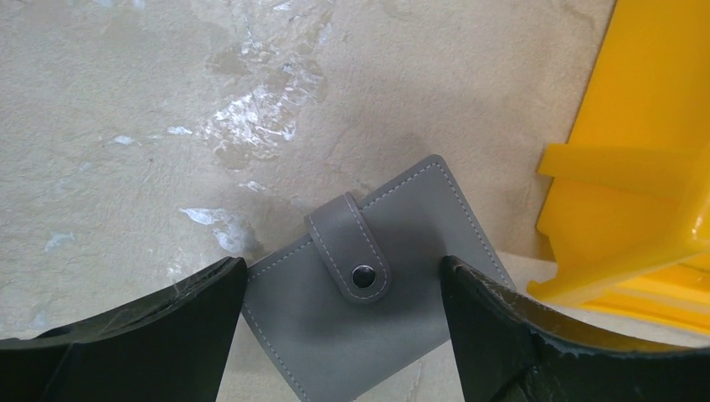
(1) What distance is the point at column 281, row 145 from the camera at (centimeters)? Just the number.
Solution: 15.1
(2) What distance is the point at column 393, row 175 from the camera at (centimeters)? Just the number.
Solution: 15.8
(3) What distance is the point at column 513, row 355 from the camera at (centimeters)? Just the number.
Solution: 8.0
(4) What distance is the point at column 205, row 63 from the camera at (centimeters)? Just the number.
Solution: 14.3
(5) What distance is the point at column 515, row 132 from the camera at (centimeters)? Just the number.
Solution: 16.0
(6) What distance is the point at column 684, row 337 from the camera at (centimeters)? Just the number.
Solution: 18.8
